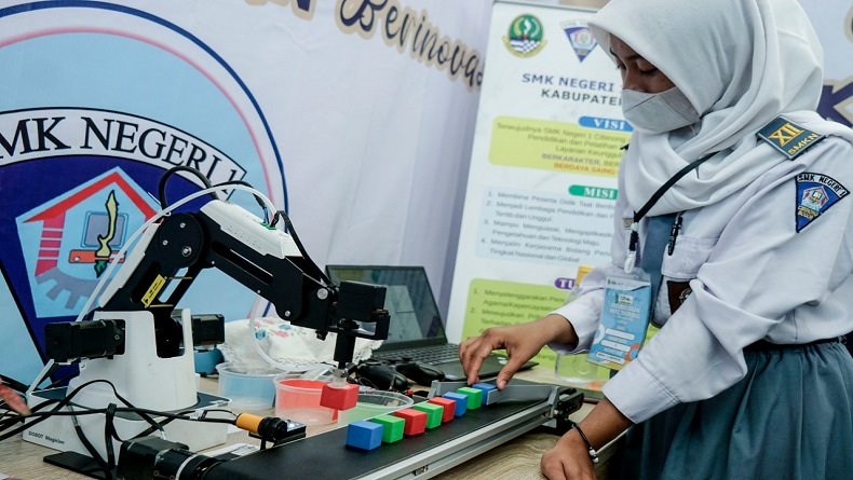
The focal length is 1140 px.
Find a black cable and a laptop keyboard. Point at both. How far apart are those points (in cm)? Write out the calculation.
Black cable: at (299, 246), depth: about 122.9 cm
Laptop keyboard: at (422, 354), depth: about 180.0 cm
Difference across the image: about 21.8 cm
Depth difference = 180.0 - 122.9 = 57.1 cm
Straight-line distance = sqrt(difference across the image^2 + depth difference^2) = sqrt(21.8^2 + 57.1^2) = 61.1 cm
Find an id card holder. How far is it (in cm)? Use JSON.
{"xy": [622, 319], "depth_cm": 150.2}
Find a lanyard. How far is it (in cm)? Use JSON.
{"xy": [651, 204], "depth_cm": 148.8}
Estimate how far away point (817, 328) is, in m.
1.423
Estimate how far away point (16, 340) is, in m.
1.432
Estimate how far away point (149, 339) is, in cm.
124.7
